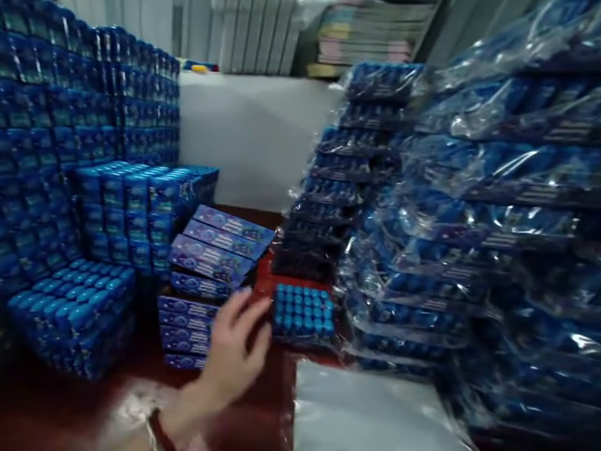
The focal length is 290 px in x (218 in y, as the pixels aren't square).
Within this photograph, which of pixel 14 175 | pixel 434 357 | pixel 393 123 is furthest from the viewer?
pixel 393 123

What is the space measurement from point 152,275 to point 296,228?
1.438ft

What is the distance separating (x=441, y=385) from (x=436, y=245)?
0.337 metres

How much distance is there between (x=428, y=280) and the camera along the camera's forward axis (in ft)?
1.605

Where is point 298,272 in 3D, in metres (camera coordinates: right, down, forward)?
(-0.008, 0.181, 0.889)

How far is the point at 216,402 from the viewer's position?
0.277 m

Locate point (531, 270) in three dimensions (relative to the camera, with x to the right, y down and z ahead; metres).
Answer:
(0.266, 0.074, 0.457)

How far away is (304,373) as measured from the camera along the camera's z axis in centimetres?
52.8

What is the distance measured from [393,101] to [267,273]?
602mm

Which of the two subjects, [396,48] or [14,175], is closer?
[14,175]

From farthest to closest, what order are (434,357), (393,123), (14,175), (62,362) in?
1. (393,123)
2. (434,357)
3. (62,362)
4. (14,175)

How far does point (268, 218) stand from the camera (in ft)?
3.013

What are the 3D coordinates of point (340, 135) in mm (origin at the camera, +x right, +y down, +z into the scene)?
(80, -264, 717)

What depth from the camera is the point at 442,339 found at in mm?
510

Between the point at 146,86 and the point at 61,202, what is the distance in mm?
394

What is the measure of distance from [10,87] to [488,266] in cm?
67.9

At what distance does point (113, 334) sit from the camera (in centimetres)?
42.6

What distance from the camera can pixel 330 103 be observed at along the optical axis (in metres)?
0.823

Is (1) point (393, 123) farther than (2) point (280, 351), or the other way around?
(1) point (393, 123)

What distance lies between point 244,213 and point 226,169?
18.9cm

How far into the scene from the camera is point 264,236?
1.388ft

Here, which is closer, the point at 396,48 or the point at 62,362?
the point at 62,362

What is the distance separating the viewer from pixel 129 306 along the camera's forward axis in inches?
18.25
